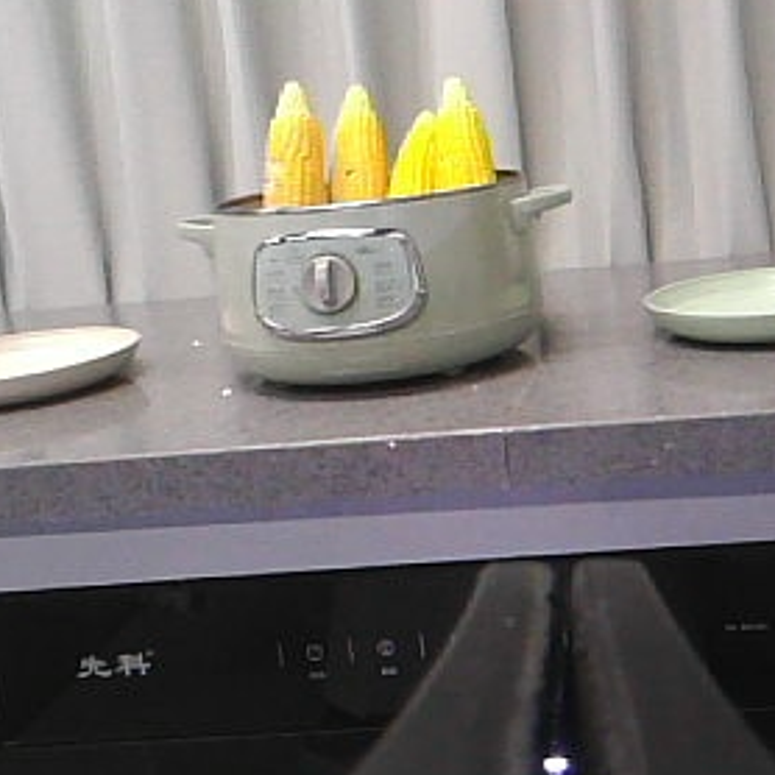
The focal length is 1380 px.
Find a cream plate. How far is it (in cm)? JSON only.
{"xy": [54, 369], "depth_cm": 108.8}
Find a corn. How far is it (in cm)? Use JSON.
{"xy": [358, 174], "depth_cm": 110.7}
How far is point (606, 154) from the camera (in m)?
1.441
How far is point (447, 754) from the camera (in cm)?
8.6
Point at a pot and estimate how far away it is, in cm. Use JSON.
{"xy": [413, 285], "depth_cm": 94.6}
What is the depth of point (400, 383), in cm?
99.4
